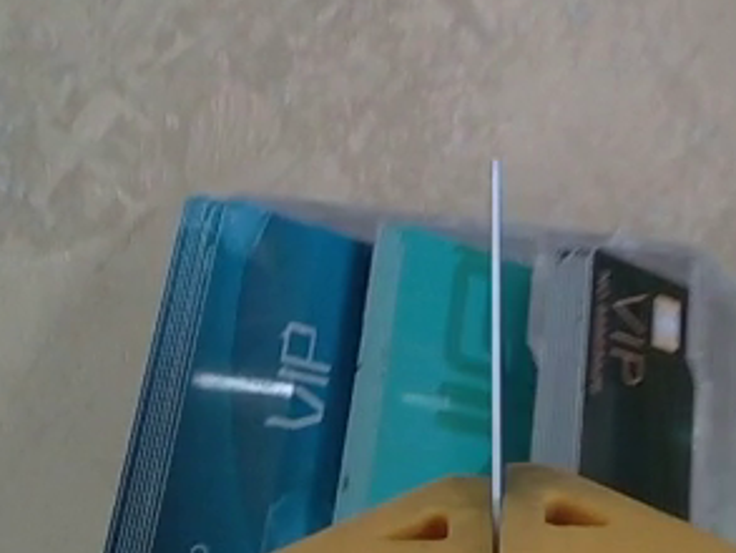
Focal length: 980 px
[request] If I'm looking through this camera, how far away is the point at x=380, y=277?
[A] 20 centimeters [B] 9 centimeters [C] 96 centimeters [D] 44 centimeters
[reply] A
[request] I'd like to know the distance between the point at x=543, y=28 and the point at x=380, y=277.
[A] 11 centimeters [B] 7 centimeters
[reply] A
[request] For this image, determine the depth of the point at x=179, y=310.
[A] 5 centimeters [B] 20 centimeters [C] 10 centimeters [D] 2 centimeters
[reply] B
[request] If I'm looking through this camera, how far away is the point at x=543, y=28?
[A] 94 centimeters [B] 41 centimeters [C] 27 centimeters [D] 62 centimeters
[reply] C
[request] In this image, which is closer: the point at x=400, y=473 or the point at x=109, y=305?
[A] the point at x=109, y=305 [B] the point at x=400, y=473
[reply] B
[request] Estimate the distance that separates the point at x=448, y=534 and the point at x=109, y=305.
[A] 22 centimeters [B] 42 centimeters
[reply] A
